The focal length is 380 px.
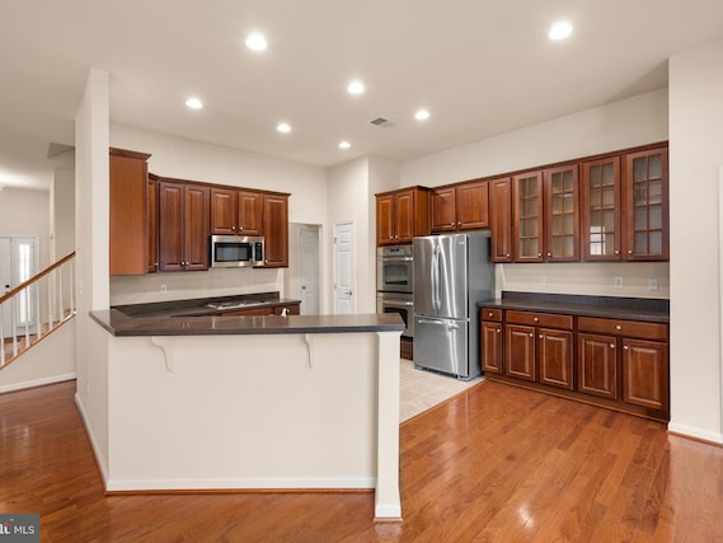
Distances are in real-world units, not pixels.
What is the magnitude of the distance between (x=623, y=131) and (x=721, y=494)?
3.30 m

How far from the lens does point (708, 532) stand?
198 cm

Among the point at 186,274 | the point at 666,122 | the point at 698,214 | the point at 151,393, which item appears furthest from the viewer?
the point at 186,274

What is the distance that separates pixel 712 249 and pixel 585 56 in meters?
1.81

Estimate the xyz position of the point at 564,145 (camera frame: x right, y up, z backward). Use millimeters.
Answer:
(2341, 1450, -4369)

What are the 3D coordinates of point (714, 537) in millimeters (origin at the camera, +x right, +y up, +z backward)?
(1803, -1357, -1943)

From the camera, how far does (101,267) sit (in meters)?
3.06

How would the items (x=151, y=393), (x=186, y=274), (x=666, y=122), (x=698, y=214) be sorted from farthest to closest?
(x=186, y=274) > (x=666, y=122) > (x=698, y=214) > (x=151, y=393)

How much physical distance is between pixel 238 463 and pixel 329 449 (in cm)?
57

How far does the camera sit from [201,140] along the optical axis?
16.4 ft

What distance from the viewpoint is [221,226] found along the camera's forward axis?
4.88m

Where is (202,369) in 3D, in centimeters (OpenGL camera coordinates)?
(-98, -60, -231)

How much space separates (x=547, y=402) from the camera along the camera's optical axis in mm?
3830

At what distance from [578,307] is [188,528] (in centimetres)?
398

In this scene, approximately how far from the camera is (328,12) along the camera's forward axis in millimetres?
2502

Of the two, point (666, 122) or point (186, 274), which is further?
point (186, 274)

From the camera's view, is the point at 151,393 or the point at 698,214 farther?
the point at 698,214

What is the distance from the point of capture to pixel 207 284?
204 inches

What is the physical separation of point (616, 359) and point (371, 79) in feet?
11.3

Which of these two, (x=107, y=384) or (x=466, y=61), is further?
(x=466, y=61)

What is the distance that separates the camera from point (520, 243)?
4549 millimetres

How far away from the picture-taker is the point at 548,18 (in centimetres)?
259

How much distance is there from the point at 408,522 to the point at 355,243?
425 cm
